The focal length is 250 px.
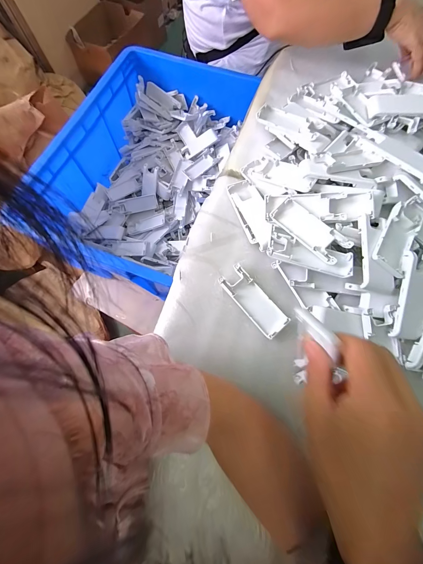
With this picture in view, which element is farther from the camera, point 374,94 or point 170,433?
point 374,94

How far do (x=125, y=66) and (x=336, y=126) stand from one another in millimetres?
527

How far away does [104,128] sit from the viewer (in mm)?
579

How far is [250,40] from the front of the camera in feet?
1.90

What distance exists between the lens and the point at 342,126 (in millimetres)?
388

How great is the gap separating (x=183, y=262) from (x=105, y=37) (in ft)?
5.90

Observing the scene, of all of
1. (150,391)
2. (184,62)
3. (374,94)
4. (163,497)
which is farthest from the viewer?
(184,62)

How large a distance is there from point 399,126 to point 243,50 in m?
0.47

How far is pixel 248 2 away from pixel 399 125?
347 mm

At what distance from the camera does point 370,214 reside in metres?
0.32

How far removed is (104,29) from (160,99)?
1266 millimetres

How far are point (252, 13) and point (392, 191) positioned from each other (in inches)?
16.21

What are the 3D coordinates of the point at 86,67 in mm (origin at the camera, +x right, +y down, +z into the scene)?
(-688, -1184, 1246)

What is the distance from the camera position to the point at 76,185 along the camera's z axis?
0.56 metres

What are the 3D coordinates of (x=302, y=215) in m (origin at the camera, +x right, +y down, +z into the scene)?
(0.125, -0.093, 0.336)

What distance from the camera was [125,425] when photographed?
0.18 m

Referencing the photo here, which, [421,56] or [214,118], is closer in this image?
[421,56]

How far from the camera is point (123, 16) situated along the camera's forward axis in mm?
1243

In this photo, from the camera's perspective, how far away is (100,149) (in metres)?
0.59

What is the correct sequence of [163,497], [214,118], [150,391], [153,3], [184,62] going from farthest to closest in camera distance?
[153,3] → [214,118] → [184,62] → [163,497] → [150,391]

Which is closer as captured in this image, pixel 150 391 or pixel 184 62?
pixel 150 391

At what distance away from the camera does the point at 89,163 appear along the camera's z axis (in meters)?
0.57

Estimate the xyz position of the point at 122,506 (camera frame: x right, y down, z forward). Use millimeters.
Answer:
(-78, 192, 233)
